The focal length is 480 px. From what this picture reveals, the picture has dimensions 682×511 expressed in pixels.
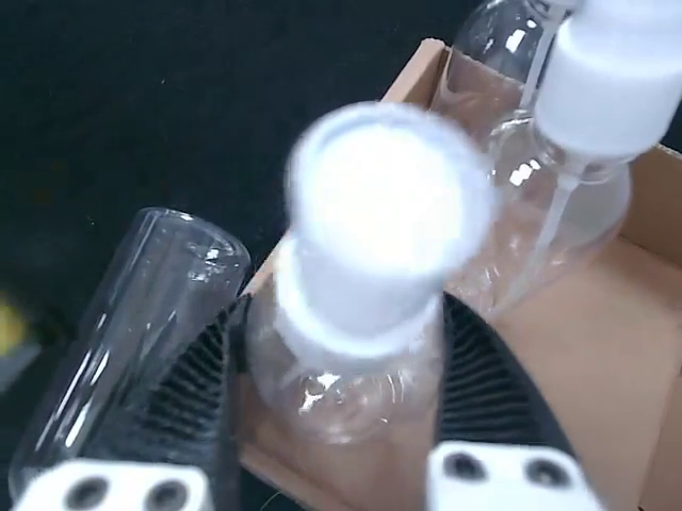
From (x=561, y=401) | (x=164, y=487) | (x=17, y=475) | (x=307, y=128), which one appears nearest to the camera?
(x=164, y=487)

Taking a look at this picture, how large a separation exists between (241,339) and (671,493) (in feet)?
0.51

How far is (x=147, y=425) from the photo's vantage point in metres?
0.08

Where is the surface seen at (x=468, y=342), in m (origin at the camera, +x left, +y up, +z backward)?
(-0.030, -0.021, -0.110)

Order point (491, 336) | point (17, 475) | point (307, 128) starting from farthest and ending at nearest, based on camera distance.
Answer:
point (307, 128) → point (17, 475) → point (491, 336)

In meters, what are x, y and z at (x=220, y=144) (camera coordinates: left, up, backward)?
(0.048, 0.044, -0.202)

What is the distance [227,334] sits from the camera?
0.10 meters

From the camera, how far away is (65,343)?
16.8 centimetres

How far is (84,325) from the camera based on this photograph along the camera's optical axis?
0.551 ft

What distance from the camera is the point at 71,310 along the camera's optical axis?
0.567 ft

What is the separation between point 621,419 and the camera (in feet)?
0.57

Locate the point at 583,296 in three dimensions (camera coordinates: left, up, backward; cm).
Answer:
(-9.8, -1.9, -19.0)

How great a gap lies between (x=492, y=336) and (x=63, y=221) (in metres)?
0.16

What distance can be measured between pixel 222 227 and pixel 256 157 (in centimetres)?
3.5

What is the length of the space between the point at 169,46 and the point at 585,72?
0.19 m

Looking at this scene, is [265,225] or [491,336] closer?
[491,336]

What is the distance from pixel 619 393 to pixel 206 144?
18.6cm

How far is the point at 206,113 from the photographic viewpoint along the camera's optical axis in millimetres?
208

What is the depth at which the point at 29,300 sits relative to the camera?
6.81 inches

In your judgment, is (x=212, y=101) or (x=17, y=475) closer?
(x=17, y=475)

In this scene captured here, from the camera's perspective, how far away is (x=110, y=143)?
199 mm

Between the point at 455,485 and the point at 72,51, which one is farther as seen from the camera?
the point at 72,51
